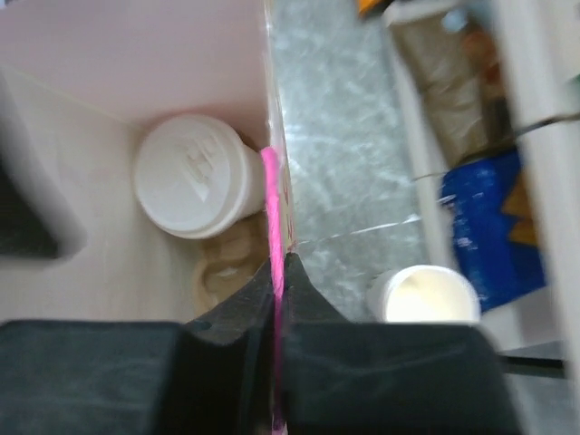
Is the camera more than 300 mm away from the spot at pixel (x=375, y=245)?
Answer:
Yes
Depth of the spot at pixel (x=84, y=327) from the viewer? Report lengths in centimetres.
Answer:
Roughly 3.4 cm
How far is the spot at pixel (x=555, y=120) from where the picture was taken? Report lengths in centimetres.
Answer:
Roughly 24.6 cm
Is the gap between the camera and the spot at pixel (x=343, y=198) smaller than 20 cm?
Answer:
No
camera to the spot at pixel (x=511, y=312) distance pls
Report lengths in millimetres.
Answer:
Roughly 436 mm
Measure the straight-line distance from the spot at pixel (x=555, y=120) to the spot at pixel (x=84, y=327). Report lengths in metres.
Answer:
Roughly 0.303 m
